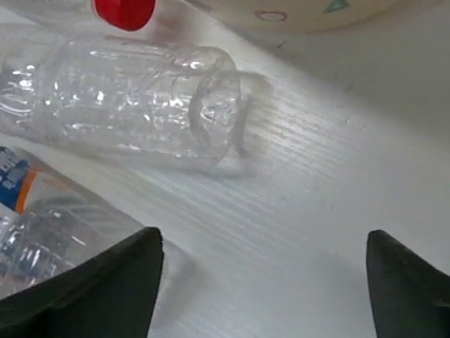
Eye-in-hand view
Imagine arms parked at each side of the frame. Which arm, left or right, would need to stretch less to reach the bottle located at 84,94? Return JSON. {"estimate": "left"}
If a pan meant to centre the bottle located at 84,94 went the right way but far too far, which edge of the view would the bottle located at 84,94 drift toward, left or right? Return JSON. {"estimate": "right"}
